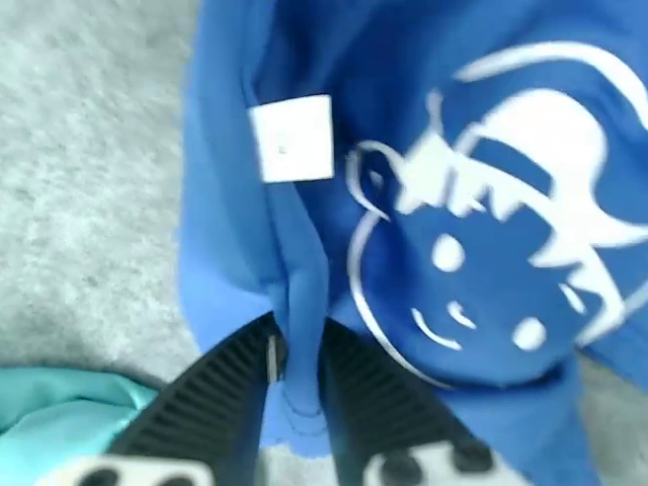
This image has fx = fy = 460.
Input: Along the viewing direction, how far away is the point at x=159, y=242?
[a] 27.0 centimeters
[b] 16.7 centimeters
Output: [b]
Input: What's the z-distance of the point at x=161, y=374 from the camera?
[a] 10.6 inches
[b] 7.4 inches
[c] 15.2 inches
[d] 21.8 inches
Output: [b]
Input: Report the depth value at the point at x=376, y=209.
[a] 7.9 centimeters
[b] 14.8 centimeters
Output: [b]
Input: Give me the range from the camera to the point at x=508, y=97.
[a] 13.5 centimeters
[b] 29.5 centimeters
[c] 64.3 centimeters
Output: [a]
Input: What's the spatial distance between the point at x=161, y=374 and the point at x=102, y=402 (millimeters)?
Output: 23 millimeters.
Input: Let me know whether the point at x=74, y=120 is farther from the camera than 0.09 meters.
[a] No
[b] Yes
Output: [b]
